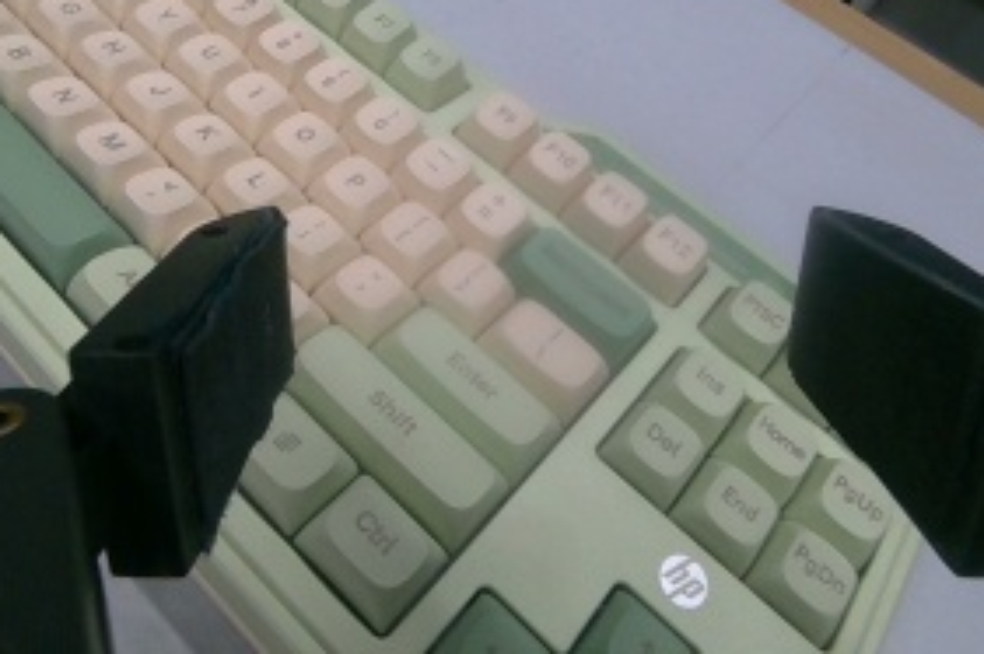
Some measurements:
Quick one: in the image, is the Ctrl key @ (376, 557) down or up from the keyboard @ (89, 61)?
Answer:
down
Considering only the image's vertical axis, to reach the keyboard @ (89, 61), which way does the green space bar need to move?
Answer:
up
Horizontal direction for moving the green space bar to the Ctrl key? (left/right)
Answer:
right
